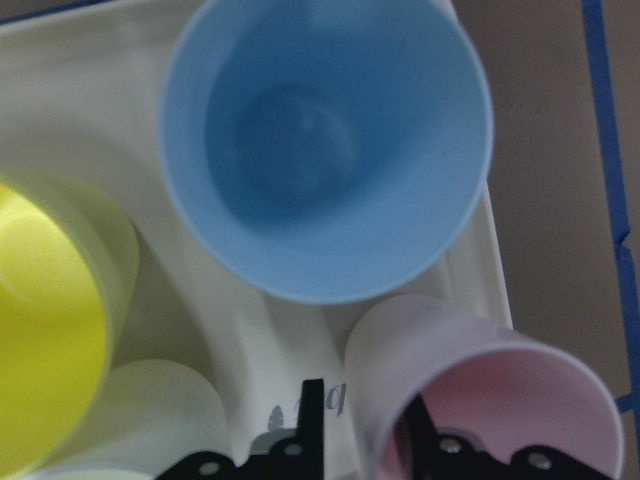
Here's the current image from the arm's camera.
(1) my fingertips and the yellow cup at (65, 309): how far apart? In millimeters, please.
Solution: 115
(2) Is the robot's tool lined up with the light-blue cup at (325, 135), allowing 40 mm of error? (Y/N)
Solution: N
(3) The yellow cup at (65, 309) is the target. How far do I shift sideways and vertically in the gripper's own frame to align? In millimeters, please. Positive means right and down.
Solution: -109, -30
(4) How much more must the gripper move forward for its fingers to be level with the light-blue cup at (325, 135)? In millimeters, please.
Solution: 32
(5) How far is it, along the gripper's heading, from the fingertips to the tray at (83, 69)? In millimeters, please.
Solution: 17
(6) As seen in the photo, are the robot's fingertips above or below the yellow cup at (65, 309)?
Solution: below
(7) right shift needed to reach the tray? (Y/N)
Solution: N
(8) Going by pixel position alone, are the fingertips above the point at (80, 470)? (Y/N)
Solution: Y
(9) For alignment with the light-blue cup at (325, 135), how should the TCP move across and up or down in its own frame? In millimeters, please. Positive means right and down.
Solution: -12, -96
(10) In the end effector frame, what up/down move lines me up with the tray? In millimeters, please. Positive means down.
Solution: -118
